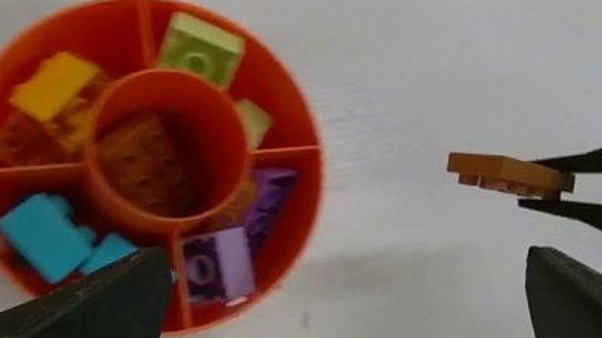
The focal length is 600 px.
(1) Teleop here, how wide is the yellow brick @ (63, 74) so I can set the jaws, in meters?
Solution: 0.018
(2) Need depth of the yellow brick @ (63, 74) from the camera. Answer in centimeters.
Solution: 25.3
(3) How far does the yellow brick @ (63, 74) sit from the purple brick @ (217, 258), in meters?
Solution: 0.102
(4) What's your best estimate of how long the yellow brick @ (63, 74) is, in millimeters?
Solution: 32
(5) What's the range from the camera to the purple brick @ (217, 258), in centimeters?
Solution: 26.7
